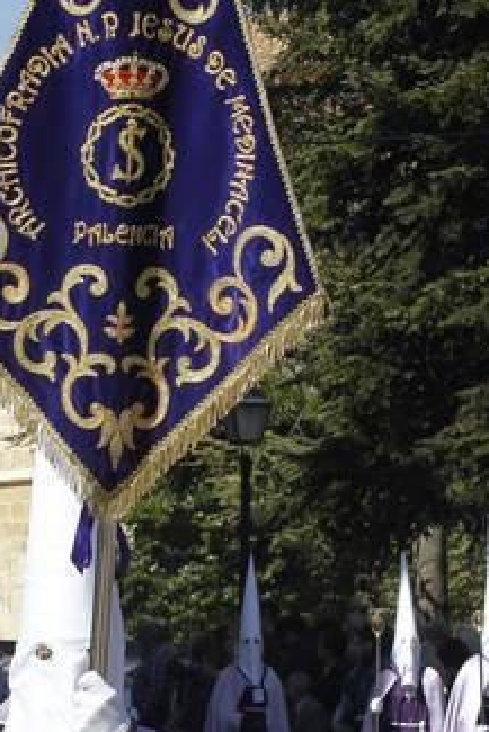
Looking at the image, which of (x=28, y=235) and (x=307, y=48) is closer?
(x=28, y=235)

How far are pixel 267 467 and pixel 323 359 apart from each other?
6.16ft

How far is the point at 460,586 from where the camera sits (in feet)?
151

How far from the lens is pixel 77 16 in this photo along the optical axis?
20.4ft

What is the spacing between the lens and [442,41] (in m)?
29.9

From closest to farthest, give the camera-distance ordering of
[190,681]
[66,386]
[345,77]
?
[66,386], [190,681], [345,77]

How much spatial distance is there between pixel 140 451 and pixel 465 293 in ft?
73.6

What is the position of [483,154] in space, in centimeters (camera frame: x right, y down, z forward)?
(207, -183, 2910)

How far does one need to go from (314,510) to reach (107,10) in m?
24.4

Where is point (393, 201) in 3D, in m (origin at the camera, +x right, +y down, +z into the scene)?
(1.29, -1.43, 29.14)

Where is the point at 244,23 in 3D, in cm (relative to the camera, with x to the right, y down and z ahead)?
(0, -64, 626)

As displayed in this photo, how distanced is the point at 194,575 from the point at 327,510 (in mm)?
11048

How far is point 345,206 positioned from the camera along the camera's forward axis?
99.1 ft

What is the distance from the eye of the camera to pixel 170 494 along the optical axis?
124 ft

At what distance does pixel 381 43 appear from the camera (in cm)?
2949

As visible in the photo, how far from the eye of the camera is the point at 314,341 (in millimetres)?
29336

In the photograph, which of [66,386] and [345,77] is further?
[345,77]

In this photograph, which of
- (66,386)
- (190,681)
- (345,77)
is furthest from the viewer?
(345,77)

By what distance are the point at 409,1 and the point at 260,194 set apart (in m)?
23.3

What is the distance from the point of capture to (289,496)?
30.6 m

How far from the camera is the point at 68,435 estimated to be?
6124mm

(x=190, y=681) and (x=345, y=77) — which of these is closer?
(x=190, y=681)

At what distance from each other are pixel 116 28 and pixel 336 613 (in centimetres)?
2458
